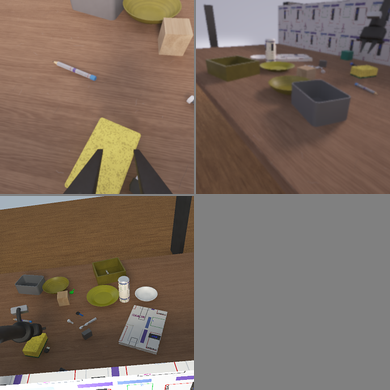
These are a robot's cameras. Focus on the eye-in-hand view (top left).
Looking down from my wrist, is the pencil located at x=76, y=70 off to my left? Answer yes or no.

yes

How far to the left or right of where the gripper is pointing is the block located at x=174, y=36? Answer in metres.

0.11 m right, roughly.

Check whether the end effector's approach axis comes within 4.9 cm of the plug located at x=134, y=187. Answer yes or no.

no

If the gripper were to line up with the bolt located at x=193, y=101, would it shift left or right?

Right, that's it.

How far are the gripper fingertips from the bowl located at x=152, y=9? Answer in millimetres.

My estimate: 429 mm.

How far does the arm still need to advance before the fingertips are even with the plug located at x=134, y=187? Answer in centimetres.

Roughly 5 cm ahead of the tips.

